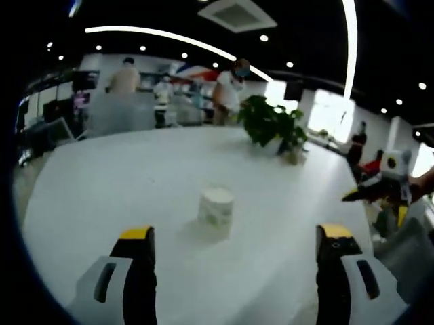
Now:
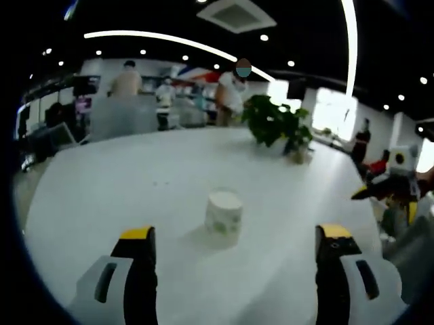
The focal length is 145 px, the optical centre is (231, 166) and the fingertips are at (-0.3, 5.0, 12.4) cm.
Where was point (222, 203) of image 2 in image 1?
[215, 198]
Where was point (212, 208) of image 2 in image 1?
[206, 203]
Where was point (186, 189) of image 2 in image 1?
[182, 186]
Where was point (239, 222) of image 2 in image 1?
[231, 217]
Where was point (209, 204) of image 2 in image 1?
[203, 198]
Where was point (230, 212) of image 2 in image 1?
[222, 206]
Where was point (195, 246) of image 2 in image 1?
[190, 239]
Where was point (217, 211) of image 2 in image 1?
[210, 205]
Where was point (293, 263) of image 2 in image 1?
[290, 263]
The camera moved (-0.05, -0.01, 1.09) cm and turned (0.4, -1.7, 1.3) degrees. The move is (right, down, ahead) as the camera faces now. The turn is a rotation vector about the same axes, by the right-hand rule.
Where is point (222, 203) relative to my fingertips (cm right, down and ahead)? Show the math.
In image 1: (215, 198)
Lens distortion: small
Corrected for the turn = (215, 198) rotated by (-0.4, 1.7, -1.3) degrees = (220, 199)
Shift in y = 199 − 203 = -4 px, too small to triangulate
Depth ≈ 19.5 cm
Right of the camera ≈ -1.3 cm
Down from the camera ≈ 5.1 cm
From the fingertips = (right, down, depth) − fingertips = (-1.3, 5.1, 19.5) − (-0.3, 5.0, 12.4) = (-1.0, 0.1, 7.1) cm
Between the fingers? no
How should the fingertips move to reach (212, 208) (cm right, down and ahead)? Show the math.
In image 1: (206, 203)
Lens distortion: small
Corrected for the turn = (206, 203) rotated by (-0.4, 1.7, -1.3) degrees = (211, 204)
Shift in y = 204 − 208 = -4 px, too small to triangulate
Depth ≈ 19.1 cm
Right of the camera ≈ -2.6 cm
Down from the camera ≈ 5.7 cm
From the fingertips = (right, down, depth) − fingertips = (-2.6, 5.7, 19.1) − (-0.3, 5.0, 12.4) = (-2.3, 0.7, 6.7) cm
Between the fingers? no
